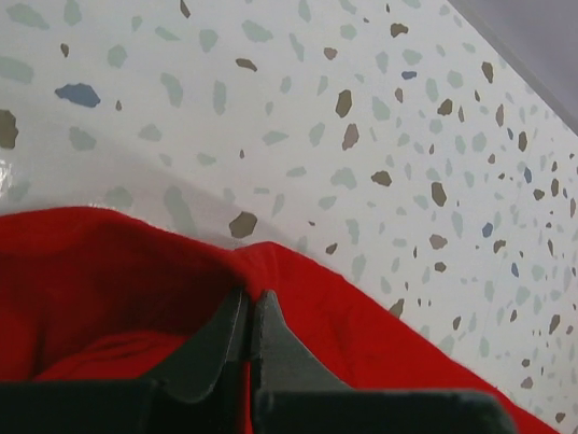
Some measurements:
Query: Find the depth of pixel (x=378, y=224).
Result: 30.5cm
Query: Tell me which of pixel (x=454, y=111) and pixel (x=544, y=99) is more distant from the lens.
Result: pixel (x=544, y=99)
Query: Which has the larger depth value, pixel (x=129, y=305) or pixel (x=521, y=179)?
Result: pixel (x=521, y=179)
